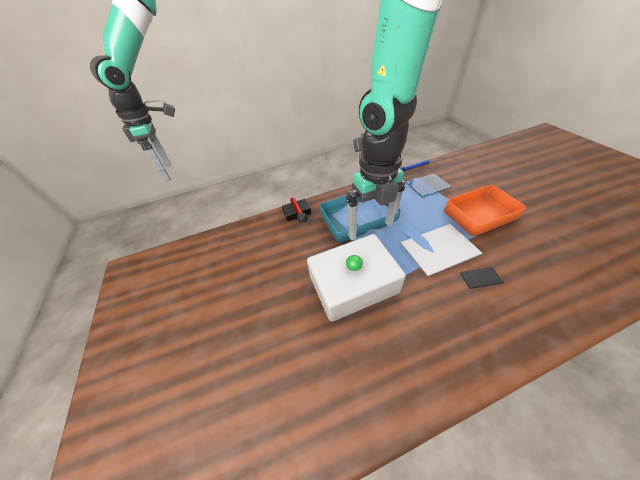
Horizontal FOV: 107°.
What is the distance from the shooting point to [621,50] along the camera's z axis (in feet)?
4.93

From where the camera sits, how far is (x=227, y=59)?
174.8 centimetres

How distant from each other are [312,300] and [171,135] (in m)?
2.04

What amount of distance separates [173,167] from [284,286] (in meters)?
2.04

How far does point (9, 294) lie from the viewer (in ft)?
4.72

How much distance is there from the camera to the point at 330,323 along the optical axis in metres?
0.58

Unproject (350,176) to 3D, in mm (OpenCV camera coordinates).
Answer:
(287, -598, 2253)

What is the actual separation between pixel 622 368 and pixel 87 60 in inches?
132.03

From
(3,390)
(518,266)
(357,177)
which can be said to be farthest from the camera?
(3,390)

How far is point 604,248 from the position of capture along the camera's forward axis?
0.65 metres

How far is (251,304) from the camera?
2.073 feet

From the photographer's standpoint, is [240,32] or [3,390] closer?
[3,390]

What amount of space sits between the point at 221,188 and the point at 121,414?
6.795 ft

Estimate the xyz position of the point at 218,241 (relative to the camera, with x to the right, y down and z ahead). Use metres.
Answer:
(-0.336, 0.005, 0.792)

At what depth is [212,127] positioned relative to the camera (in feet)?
6.61

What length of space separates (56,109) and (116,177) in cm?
53.9

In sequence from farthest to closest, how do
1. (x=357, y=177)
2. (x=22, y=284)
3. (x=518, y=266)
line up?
(x=22, y=284)
(x=518, y=266)
(x=357, y=177)

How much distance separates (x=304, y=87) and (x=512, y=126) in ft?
6.42

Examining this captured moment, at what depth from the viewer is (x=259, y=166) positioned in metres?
2.41

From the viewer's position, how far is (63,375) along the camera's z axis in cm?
128.9

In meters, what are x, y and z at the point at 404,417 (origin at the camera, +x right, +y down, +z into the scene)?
(0.160, 0.335, 0.452)

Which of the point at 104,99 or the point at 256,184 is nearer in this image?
the point at 104,99

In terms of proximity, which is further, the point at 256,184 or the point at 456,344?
the point at 256,184
